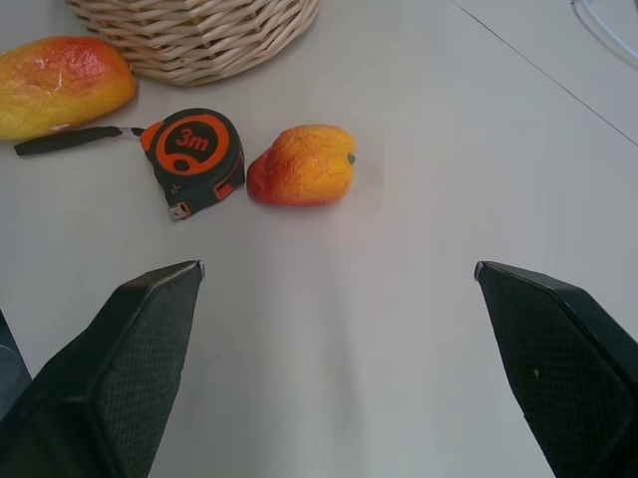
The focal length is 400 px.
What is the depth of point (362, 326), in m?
0.225
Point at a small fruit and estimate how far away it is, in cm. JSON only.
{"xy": [302, 163], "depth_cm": 22.2}
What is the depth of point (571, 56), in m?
0.310
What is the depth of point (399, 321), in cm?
22.5
